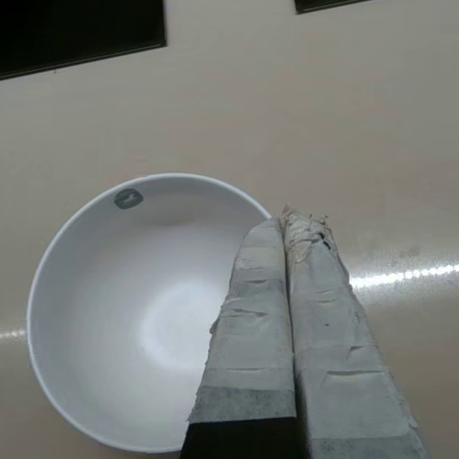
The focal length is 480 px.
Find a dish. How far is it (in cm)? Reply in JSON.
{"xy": [138, 314], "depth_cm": 24.4}
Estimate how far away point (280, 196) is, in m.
0.273
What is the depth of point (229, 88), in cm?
29.9
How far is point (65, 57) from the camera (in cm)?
32.2
